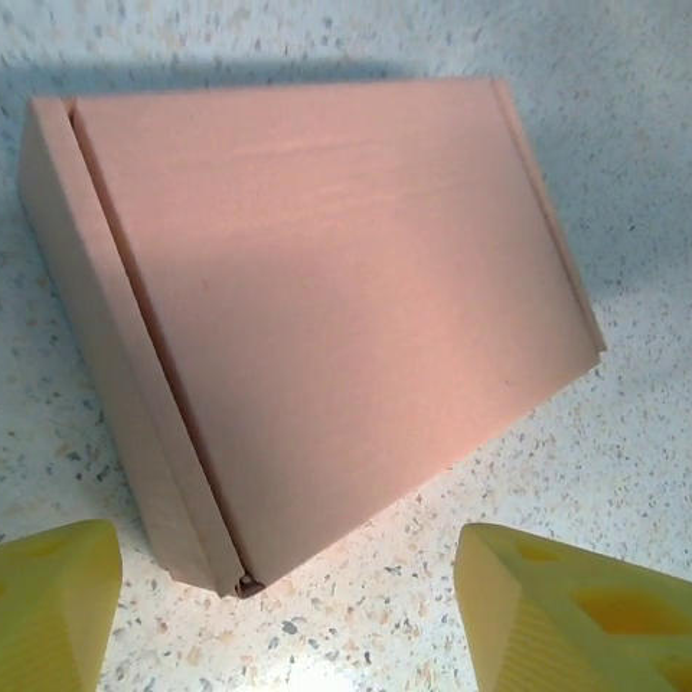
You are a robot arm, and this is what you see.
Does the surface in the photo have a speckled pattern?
Yes, the surface is pale with many small specks.
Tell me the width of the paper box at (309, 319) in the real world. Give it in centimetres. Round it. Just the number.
10
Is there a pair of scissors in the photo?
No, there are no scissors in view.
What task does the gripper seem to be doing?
It seems to be approaching a cardboard box, perhaps to pick it up or open it.
